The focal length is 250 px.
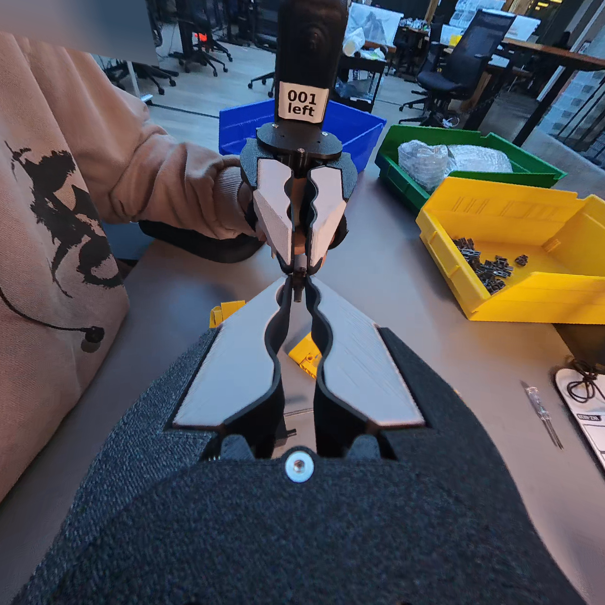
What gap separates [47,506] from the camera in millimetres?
174

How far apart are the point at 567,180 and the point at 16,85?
4.59 meters

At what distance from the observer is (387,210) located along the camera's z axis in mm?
507

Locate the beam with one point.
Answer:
(297, 290)

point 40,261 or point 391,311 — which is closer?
point 40,261

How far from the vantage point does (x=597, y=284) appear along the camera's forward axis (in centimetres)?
28.1

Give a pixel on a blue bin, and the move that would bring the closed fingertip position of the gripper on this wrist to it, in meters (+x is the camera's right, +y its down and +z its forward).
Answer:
(353, 127), offset (0.117, -0.385, 0.428)

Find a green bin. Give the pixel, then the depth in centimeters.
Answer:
(409,186), 48.4 centimeters

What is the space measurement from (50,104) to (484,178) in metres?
0.58

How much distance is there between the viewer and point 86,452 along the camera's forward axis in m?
0.20

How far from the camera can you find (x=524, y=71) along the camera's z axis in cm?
287.2

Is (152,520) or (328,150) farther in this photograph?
(328,150)

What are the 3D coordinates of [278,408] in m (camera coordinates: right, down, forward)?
(-0.007, 0.031, 0.073)

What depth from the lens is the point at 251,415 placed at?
0.07 metres

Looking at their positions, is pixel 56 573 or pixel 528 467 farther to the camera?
pixel 528 467

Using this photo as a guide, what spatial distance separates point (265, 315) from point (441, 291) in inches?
13.92

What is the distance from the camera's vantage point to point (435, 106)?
11.231 feet

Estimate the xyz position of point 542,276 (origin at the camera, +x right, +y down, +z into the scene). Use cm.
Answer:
(24.8, -2.7, 26.2)

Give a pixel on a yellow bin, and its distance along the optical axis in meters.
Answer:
(523, 294), 0.291 meters

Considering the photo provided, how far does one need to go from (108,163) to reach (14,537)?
0.32 m

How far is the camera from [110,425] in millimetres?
210
